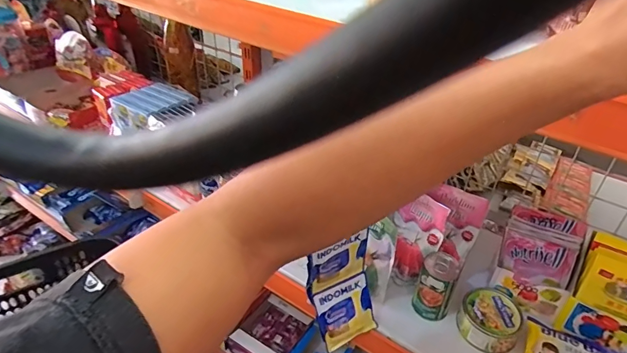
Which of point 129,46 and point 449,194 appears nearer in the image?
point 449,194

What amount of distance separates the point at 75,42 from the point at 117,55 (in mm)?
259

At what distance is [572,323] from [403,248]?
248 millimetres

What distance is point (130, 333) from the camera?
165mm

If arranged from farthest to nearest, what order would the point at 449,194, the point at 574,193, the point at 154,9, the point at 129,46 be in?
the point at 129,46, the point at 574,193, the point at 449,194, the point at 154,9

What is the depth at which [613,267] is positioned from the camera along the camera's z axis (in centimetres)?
46.6

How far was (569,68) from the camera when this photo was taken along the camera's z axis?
0.17 m

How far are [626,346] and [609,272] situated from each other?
10.5 centimetres

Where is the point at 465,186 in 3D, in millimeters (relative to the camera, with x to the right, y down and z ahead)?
(292, 18, 727)

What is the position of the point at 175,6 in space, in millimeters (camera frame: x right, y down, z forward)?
(-158, -198, 466)

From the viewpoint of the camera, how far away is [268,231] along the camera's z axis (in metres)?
0.21

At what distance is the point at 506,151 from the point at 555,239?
0.41 m

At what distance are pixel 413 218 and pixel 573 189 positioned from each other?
44.0 cm

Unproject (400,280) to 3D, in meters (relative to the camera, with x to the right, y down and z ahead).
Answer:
(0.137, 0.159, 0.597)

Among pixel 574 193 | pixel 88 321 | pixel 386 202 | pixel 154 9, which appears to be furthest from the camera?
pixel 574 193

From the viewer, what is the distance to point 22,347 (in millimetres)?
150

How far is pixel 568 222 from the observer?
527 mm

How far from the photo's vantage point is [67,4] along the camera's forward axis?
44.53 inches

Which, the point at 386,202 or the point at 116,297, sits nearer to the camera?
the point at 116,297

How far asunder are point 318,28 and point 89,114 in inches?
24.08

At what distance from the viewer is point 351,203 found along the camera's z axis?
0.23 metres

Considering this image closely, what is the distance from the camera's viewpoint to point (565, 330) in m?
0.52

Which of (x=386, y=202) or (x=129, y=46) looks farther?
(x=129, y=46)
